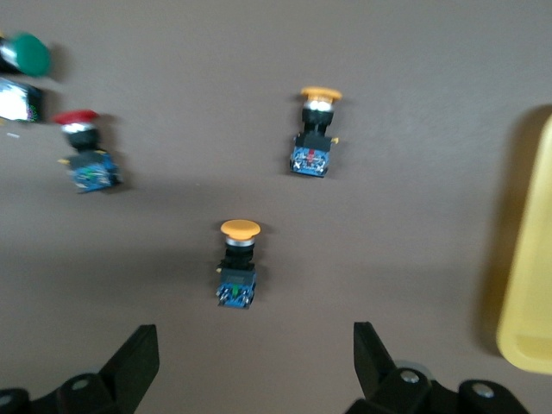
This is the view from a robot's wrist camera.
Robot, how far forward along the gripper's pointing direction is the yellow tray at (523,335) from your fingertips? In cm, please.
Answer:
17.2 cm forward.
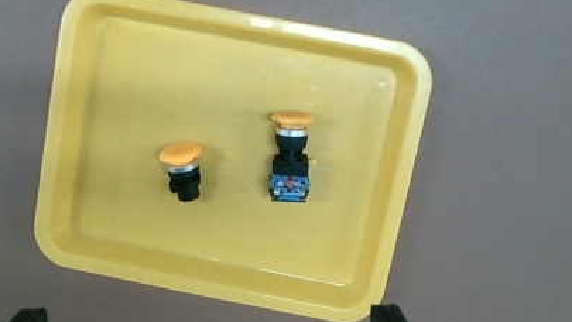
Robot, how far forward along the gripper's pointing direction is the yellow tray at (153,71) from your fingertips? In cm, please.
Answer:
36.2 cm forward.
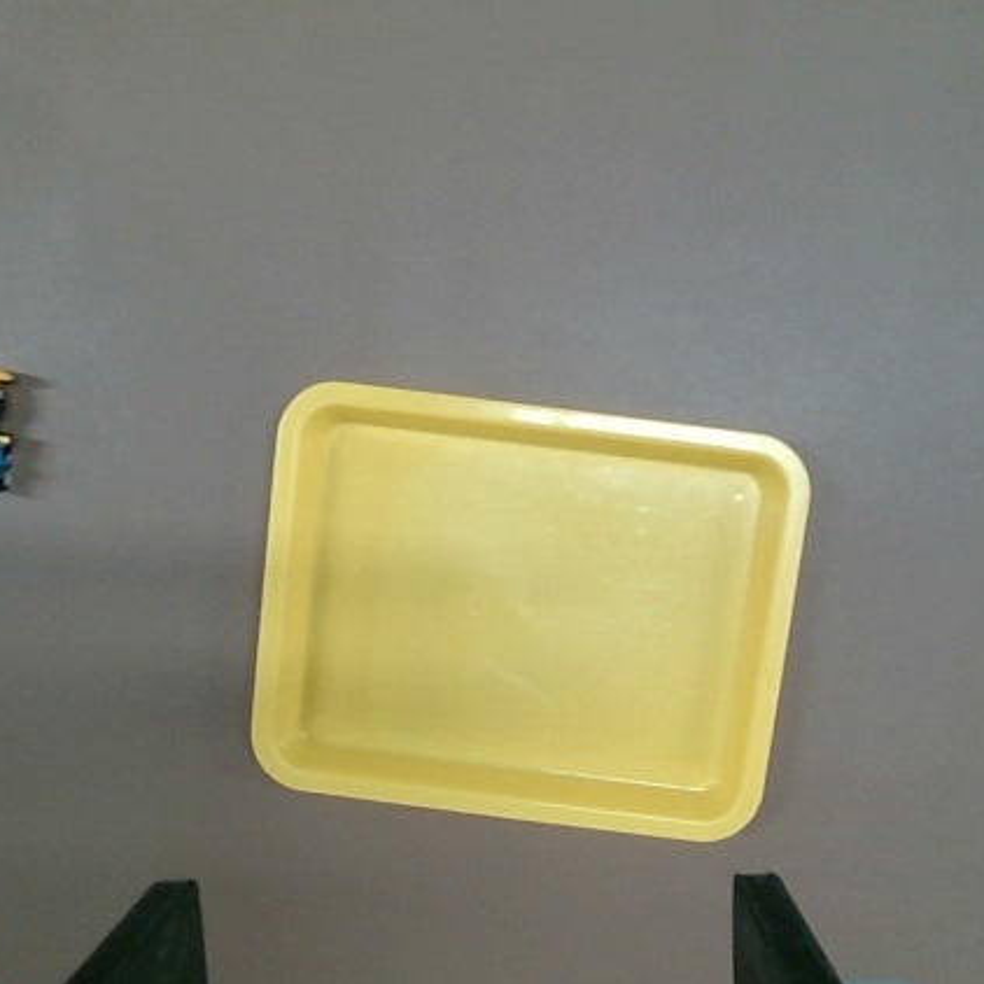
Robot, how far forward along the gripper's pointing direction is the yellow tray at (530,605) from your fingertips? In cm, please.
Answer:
43.3 cm forward.
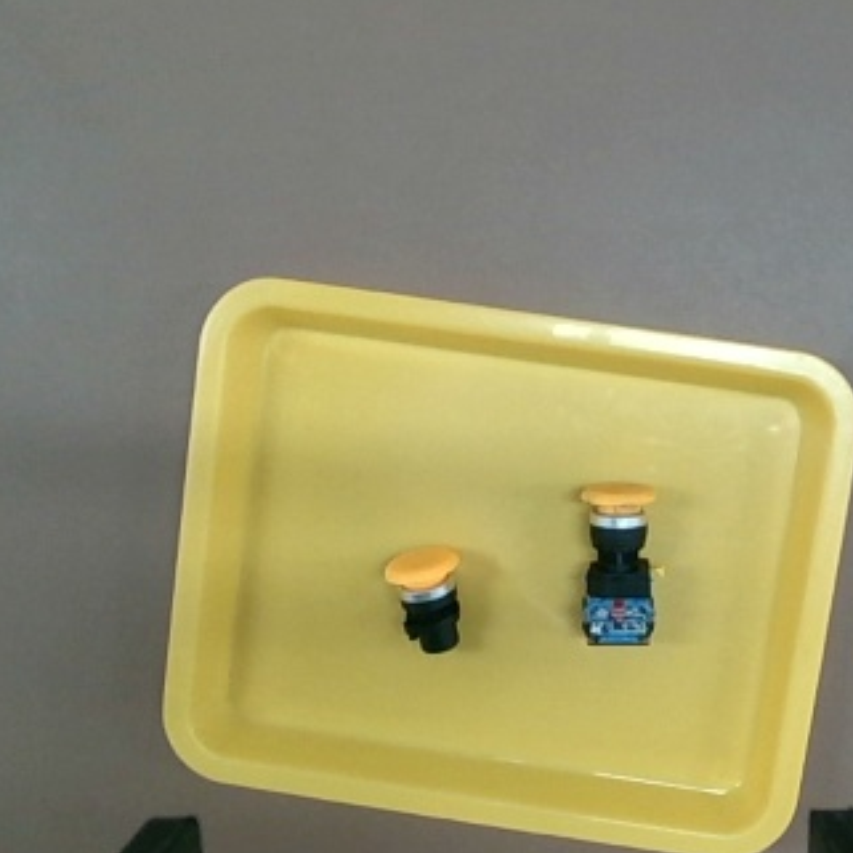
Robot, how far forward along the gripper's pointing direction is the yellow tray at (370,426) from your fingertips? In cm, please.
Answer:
38.7 cm forward.
